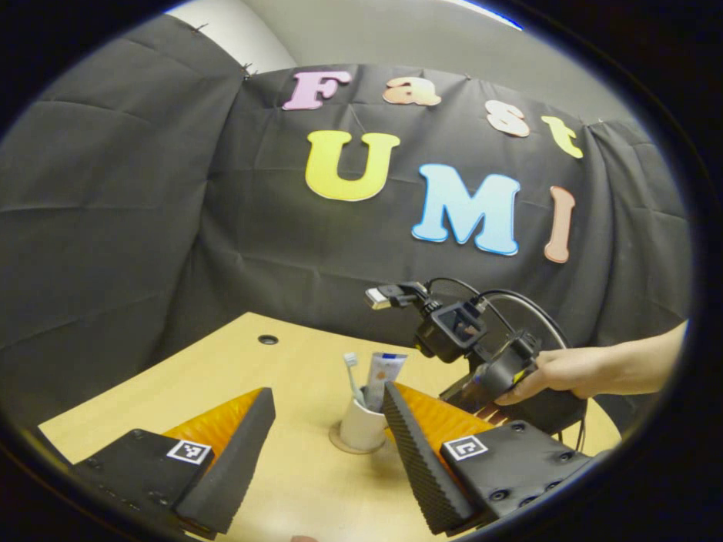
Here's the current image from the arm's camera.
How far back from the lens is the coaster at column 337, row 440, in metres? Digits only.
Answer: 0.340
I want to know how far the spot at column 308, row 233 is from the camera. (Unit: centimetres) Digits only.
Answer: 92.3
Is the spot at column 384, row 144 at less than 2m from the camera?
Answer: Yes.
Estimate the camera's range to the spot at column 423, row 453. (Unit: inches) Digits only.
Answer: 2.6
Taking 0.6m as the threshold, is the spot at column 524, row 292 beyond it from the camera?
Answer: Yes.
